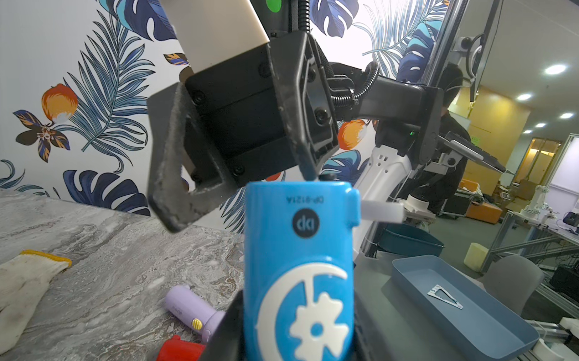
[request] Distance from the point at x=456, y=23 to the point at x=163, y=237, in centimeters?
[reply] 85.9 centimeters
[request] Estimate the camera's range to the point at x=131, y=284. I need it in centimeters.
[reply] 42.1 centimeters
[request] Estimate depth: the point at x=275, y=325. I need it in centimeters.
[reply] 6.2 centimeters
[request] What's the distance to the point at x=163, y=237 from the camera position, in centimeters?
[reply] 55.7 centimeters
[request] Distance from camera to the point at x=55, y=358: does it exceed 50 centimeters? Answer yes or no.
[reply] No
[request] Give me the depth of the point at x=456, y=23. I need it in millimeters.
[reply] 567 millimeters
